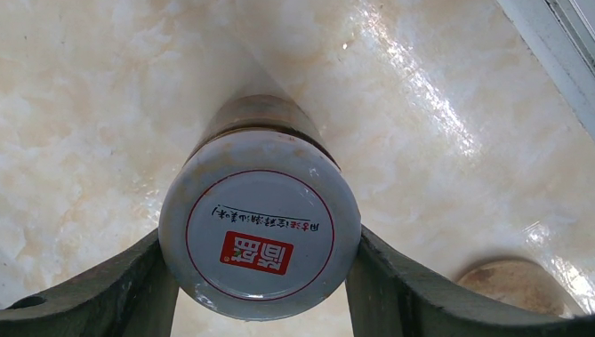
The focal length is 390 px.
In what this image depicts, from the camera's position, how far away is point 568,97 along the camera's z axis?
200 mm

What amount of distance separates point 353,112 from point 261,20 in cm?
6.4

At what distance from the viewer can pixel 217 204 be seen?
0.108 metres

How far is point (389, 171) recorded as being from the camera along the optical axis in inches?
8.23

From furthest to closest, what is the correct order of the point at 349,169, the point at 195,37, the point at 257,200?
the point at 349,169 > the point at 195,37 > the point at 257,200

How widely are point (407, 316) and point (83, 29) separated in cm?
20.0

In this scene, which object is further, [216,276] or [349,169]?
[349,169]

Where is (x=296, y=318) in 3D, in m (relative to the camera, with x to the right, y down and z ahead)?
(-0.001, 0.097, 0.246)

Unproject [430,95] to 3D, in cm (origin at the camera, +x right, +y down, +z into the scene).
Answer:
(6.6, -3.6, 19.5)

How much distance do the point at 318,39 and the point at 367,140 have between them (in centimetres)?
5.7

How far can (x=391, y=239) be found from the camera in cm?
22.3

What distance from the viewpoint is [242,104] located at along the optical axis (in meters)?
0.187

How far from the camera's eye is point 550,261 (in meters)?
0.224

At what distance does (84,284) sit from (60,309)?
19 millimetres

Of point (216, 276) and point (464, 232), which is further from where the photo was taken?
point (464, 232)

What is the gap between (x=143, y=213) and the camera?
225 millimetres

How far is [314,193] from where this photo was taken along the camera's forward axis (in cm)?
10.9

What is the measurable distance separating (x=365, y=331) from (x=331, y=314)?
0.137 meters

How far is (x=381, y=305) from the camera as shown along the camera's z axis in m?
0.099

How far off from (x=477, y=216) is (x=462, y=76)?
7.8 cm

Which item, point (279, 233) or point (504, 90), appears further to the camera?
point (504, 90)

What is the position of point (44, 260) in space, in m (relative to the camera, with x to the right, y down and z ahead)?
(-0.166, 0.060, 0.239)

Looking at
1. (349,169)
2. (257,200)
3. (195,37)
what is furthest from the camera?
(349,169)
